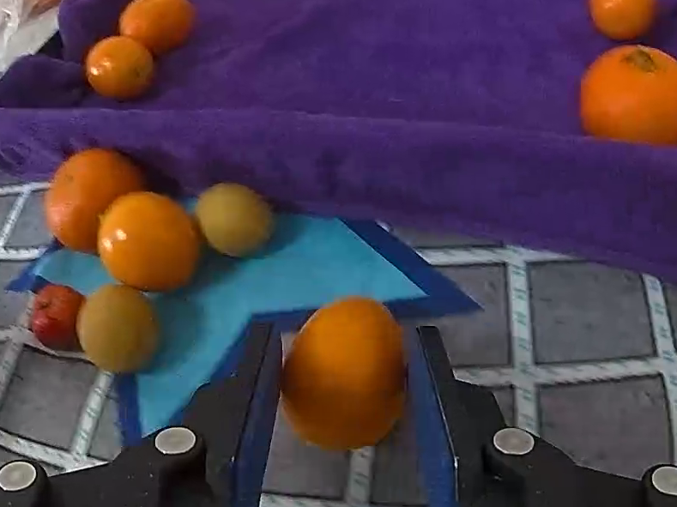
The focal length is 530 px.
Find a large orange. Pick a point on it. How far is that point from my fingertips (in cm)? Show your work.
Where the fingertips would meet: pixel (347, 353), depth ≈ 12.9 cm
Large orange: pixel (345, 364), depth ≈ 11.0 cm
Forward = object depth − fingertip depth = 11.0 − 12.9 = -1.9 cm
Right of the fingertips ≈ -0.1 cm
Down from the fingertips ≈ -0.3 cm
Total distance = √(forward² + right² + down²) = √((-1.9)² + (-0.1)² + (-0.3)²) = 1.9 cm
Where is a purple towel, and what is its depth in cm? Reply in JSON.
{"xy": [393, 57], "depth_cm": 22.0}
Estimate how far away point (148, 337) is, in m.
0.146
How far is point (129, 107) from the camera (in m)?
0.234
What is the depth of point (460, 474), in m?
0.071
